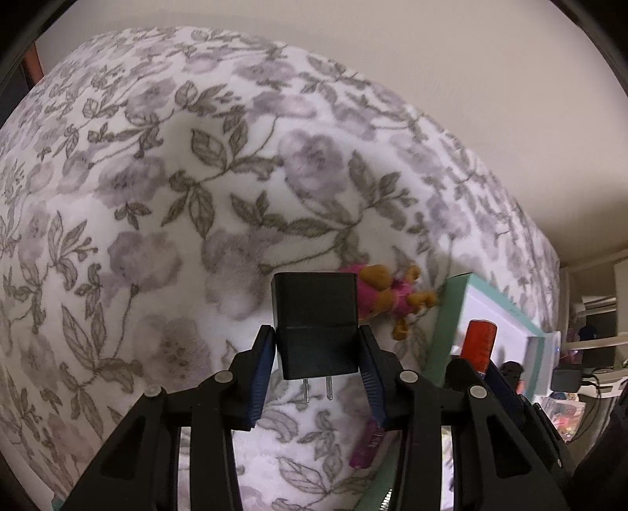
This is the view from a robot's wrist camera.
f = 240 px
What's the actual width across the black plug adapter @ (315, 315) in m? Answer in JSON. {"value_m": 0.040}
From where this photo was taken, how far away is the floral blanket @ (157, 197) in m? Answer in JSON. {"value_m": 0.158}
In this picture, how far from the camera is the black plug adapter @ (315, 315) in m? Answer in JSON. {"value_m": 0.111}
